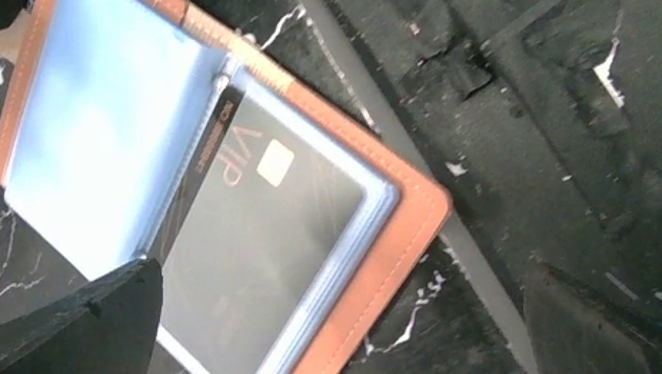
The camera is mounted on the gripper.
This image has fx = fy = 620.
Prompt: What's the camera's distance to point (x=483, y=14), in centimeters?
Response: 15.8 cm from the camera.

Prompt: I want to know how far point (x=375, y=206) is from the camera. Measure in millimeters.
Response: About 169 mm.

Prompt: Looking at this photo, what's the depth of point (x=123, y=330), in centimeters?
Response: Around 12.7 cm.

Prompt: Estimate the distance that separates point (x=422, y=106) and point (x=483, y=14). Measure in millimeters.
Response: The distance is about 32 mm.

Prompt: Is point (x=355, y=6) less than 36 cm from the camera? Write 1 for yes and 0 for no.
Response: 1

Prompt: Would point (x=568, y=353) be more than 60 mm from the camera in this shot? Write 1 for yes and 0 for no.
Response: 1

